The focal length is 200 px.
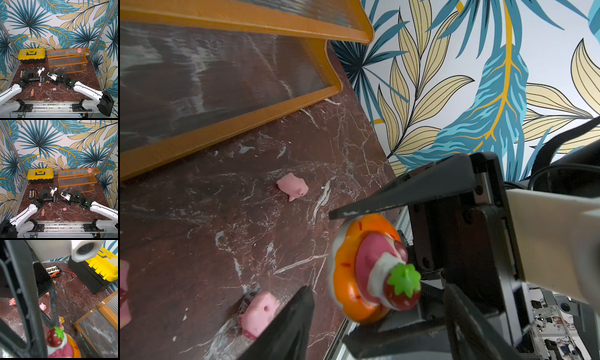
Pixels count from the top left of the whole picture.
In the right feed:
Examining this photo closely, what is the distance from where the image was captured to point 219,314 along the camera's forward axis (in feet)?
0.76

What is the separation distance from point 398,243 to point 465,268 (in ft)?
0.17

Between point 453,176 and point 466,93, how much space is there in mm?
598

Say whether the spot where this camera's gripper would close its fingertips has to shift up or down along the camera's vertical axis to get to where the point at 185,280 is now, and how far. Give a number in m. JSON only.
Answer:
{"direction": "down", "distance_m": 0.045}

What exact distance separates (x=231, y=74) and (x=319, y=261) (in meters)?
0.32

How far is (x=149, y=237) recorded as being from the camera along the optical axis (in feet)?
0.70

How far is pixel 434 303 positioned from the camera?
12.4cm

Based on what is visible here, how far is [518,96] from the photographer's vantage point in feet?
1.73

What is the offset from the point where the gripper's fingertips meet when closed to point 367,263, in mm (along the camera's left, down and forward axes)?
(5, -13, 0)

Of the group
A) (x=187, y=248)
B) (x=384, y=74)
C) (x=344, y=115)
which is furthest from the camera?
(x=384, y=74)

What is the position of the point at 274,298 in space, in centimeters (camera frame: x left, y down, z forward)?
(10.3, 13.6, 25.8)

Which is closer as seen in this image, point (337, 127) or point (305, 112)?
point (305, 112)

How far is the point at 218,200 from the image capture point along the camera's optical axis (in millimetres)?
270

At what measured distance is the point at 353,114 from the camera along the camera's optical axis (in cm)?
63.3

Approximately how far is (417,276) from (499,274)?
5.4cm

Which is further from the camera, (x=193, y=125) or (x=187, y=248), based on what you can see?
(x=193, y=125)

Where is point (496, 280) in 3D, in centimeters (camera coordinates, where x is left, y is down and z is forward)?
(-7.5, 5.1, 10.3)

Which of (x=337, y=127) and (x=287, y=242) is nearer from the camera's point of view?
(x=287, y=242)

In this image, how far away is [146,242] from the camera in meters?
0.21

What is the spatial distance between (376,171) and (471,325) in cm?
56.0

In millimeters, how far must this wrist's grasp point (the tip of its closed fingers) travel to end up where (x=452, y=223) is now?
68

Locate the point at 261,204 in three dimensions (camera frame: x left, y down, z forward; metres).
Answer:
(0.143, 0.033, 0.310)

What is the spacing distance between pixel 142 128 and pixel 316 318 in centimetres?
30.7

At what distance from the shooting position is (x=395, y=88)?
0.67 m

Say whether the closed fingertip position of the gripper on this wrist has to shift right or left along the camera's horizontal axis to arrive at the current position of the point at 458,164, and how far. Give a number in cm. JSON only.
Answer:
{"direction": "right", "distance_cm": 4.6}

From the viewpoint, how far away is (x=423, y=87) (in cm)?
62.7

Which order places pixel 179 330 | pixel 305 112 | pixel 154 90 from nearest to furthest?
pixel 179 330
pixel 154 90
pixel 305 112
